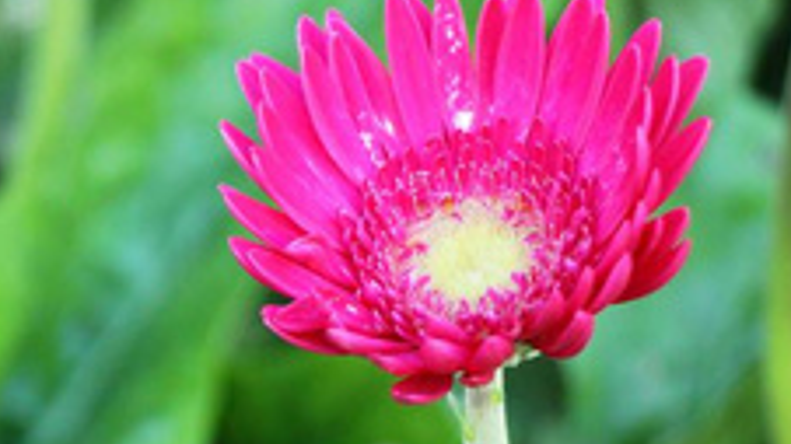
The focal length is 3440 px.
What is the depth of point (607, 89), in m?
0.60
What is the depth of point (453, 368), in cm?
57.4
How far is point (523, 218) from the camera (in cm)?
60.1
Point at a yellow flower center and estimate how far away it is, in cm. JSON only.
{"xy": [470, 249], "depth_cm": 59.8}
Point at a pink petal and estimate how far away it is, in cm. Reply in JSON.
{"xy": [411, 64], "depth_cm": 61.0}
